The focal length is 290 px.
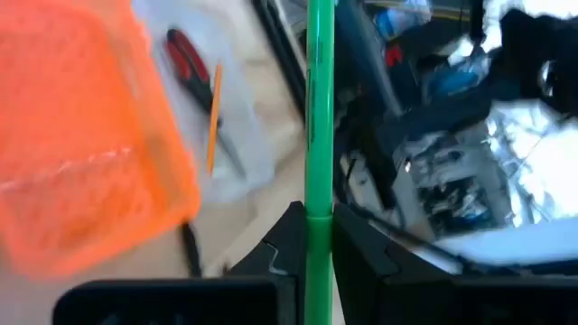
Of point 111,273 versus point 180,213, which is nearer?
point 111,273

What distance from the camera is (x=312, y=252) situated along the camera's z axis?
93mm

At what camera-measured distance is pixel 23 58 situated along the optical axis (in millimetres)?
219

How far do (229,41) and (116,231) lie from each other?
1.300 feet

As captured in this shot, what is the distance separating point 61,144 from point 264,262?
233mm

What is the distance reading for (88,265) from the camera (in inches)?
8.21

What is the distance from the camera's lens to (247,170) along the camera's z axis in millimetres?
435

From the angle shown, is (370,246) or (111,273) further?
(111,273)

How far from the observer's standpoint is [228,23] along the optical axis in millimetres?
540

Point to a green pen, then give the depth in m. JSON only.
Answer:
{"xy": [321, 108], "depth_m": 0.094}

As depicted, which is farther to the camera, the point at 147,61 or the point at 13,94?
the point at 147,61

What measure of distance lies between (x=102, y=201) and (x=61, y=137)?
5.7 cm

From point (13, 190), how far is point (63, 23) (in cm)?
16.0

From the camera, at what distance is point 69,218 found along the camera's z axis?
20.8 cm

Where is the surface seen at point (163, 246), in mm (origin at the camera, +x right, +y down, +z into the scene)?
(-119, 76, 268)

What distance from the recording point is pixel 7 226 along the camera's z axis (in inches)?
6.99

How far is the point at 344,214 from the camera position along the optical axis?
94 millimetres

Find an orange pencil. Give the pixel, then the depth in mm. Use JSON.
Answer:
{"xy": [214, 118], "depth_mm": 396}

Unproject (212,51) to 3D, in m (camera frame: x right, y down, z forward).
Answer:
(-0.125, -0.178, 0.460)
